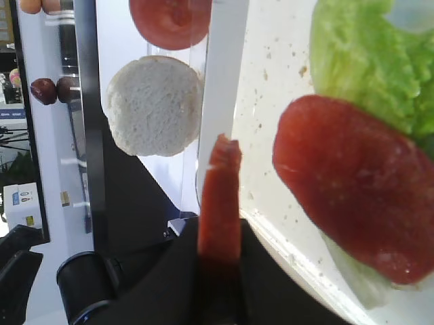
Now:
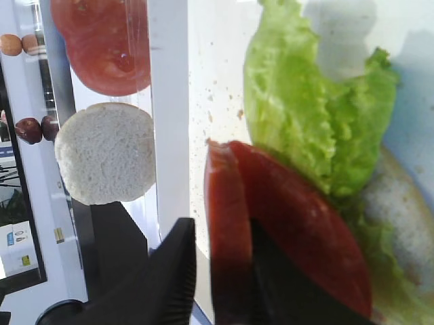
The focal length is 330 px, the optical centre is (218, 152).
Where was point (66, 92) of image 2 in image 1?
[91, 56]
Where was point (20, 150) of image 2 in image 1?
[31, 111]
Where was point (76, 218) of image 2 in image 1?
[90, 182]
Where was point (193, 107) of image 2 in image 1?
[246, 66]
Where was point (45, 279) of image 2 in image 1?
[49, 240]
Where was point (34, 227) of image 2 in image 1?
[40, 189]
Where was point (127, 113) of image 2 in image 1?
[176, 68]
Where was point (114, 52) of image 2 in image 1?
[172, 4]
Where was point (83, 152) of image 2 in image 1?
[132, 102]
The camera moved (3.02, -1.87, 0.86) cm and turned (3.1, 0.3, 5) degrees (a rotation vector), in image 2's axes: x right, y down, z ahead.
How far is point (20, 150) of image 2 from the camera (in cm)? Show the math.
Match in image 1: (31, 111)
Lens distortion: small
With the camera's turn undone = (31, 111) rotated by (-3.1, -0.3, -5) degrees = (27, 145)
Disparity in x = 27 - 20 = 7 px, too small to triangulate
Depth by eye ≈ 143.4 cm
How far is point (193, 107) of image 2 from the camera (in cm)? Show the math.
Match in image 1: (246, 66)
Lens distortion: small
With the camera's turn undone = (246, 66) rotated by (-3.1, -0.3, -5) degrees = (237, 83)
Disparity in x = 237 - 193 = 44 px
Pixels from centre = 237 - 218 = 19 px
Depth = (focal length * move right - pixels from centre * move ahead) / disparity = (330 * 3.02 - 19 * 0.86) / 44 = (996.6 - 16.34) / 44 = 980.26 / 44 = 22.3 cm
